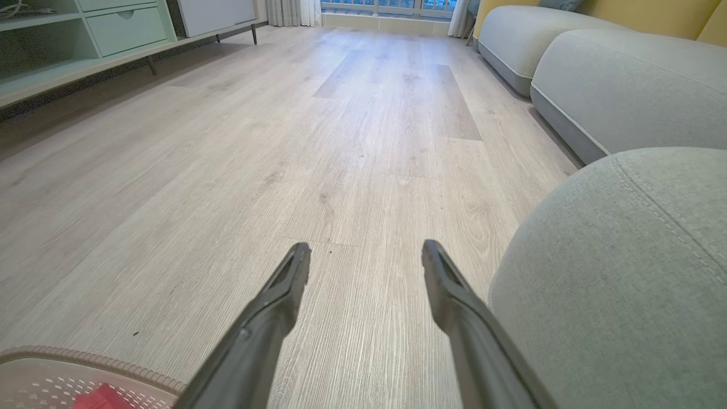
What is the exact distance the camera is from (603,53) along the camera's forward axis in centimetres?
86.9

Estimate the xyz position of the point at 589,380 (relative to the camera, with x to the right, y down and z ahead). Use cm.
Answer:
(16.1, 12.5, 19.6)

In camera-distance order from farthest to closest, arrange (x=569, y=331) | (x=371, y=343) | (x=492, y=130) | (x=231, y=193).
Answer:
1. (x=492, y=130)
2. (x=231, y=193)
3. (x=371, y=343)
4. (x=569, y=331)

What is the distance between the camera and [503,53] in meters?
1.650

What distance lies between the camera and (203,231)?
64.2cm

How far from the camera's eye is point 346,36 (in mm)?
2791

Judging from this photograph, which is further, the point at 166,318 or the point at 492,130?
the point at 492,130

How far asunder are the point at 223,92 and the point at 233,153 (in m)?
0.655

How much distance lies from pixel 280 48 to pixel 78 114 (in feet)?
4.895

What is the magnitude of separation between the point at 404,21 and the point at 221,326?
353.2 centimetres

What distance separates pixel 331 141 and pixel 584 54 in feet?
3.061

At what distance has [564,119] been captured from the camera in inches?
40.11

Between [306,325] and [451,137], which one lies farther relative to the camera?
[451,137]

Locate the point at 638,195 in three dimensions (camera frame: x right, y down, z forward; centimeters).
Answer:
(21.9, -0.8, 21.9)

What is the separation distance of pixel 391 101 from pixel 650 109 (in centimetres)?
93.8

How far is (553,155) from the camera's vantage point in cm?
98.8

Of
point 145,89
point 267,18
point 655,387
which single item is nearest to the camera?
point 655,387

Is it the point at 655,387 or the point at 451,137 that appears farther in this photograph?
the point at 451,137

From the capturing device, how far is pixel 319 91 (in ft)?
4.734

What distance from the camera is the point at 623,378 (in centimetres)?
17.1

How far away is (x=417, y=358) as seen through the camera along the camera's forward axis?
44.3 centimetres

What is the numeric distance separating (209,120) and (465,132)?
1.018 m

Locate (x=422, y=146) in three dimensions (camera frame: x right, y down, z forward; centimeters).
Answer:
(21.5, -21.1, 101.3)
